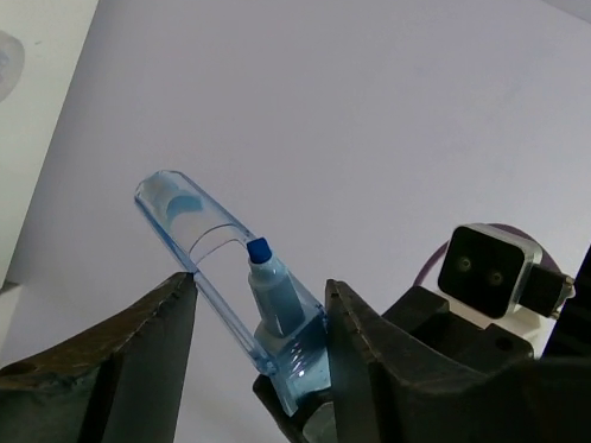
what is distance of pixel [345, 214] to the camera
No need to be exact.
0.75 m

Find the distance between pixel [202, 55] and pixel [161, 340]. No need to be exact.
0.66 m

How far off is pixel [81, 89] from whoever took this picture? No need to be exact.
0.68 m

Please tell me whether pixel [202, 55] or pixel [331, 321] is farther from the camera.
pixel [202, 55]

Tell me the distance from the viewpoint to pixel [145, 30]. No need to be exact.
0.68 m

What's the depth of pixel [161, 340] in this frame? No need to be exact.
0.11 m

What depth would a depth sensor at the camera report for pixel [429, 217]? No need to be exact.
0.76 m

